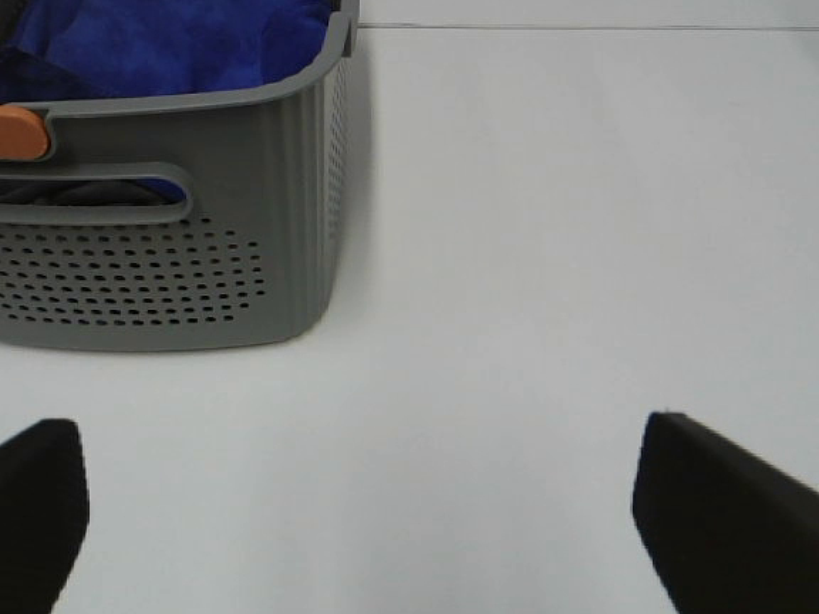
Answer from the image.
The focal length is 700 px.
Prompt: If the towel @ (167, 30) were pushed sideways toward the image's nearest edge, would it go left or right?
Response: left

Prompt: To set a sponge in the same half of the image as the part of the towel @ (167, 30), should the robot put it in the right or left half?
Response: left

